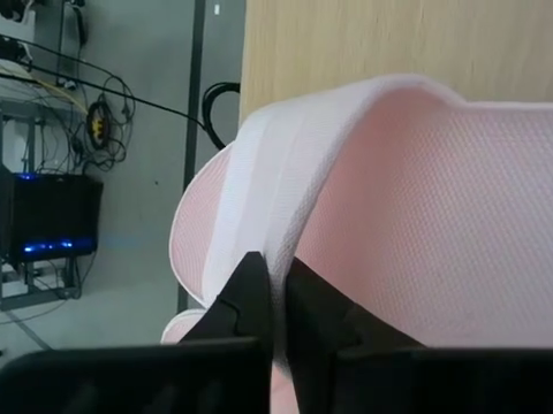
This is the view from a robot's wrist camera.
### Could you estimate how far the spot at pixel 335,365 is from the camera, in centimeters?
6.1 centimeters

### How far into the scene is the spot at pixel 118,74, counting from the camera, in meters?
2.007 meters

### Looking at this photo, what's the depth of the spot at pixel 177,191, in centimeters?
174.9 centimeters

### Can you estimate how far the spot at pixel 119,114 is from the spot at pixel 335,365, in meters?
2.210 meters

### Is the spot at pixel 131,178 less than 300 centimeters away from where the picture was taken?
yes

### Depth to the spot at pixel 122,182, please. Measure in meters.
2.012 meters

